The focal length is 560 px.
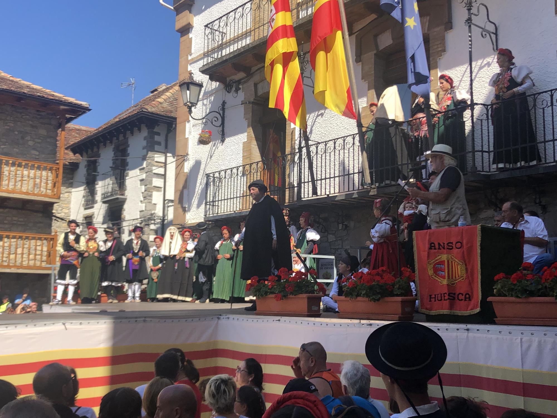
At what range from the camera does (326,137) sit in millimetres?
11602

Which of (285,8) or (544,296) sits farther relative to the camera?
(285,8)

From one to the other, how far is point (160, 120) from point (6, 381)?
1729 cm

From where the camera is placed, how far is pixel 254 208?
7.49 meters

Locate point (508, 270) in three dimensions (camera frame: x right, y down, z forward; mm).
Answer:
(1866, 496, 4527)

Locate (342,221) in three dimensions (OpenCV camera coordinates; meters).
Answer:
(1.27, 0.24, 10.98)

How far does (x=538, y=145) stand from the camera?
809cm

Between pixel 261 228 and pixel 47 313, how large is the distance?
2.99m

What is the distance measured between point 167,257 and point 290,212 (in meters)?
3.28

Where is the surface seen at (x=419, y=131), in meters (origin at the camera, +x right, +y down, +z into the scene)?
(2.26, -1.25, 8.94)

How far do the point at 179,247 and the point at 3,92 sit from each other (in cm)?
997

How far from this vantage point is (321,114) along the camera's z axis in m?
11.9

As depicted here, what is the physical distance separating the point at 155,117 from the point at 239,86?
247 inches

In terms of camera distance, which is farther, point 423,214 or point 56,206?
point 56,206

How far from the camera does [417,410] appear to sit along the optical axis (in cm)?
195

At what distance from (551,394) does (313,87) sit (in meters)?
8.94

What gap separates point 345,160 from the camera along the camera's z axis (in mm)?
11062

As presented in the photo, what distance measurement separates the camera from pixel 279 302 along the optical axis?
6129mm

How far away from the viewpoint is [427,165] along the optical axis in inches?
307

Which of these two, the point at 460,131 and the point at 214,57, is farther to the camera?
the point at 214,57

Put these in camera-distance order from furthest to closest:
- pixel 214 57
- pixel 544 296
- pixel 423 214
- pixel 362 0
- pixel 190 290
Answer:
pixel 214 57 → pixel 190 290 → pixel 362 0 → pixel 423 214 → pixel 544 296

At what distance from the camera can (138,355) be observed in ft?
18.7

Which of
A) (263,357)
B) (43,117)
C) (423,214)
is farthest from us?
(43,117)
